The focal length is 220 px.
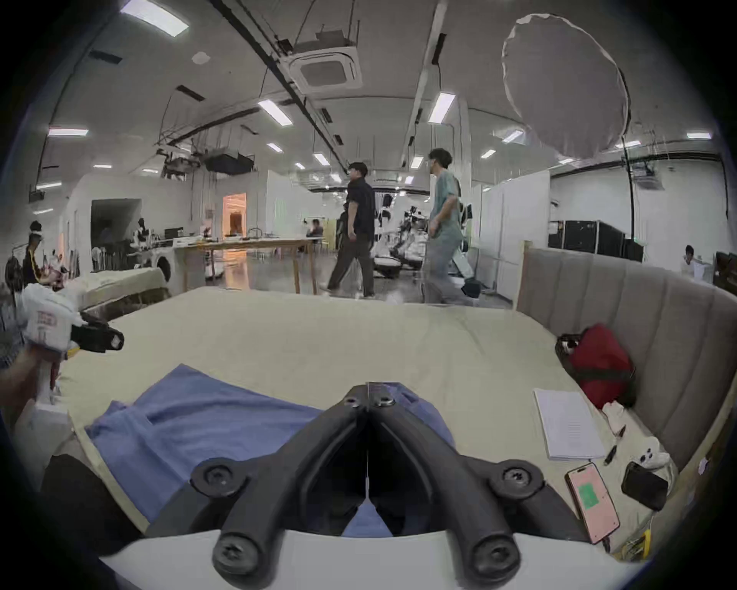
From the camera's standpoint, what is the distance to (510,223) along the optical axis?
2597 millimetres

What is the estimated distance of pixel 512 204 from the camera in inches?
98.53

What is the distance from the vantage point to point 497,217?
2940 mm

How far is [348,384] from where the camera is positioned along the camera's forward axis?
1.512 ft

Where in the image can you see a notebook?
(569, 424)

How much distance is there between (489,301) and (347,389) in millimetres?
2918

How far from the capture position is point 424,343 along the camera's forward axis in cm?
66.8

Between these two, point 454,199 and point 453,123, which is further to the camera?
point 453,123

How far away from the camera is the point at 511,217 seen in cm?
257.3

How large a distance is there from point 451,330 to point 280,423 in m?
0.65

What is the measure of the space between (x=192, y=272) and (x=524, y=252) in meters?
3.40

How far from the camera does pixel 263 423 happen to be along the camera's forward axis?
1.048ft

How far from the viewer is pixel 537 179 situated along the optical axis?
6.188 ft

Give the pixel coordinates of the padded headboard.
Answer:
(639, 319)

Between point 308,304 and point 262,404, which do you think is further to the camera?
point 308,304

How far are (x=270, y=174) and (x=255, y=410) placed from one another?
770.1 cm

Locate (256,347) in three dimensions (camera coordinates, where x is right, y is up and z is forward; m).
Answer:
(-0.334, -0.156, 0.586)

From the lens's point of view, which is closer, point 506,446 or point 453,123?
point 506,446

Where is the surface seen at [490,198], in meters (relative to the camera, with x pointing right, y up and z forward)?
(2.070, 1.650, 3.105)
